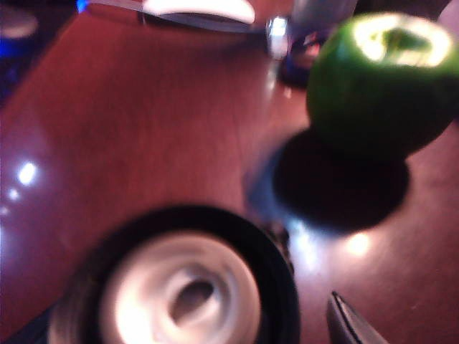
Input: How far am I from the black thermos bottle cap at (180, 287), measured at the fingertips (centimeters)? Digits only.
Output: 0.9
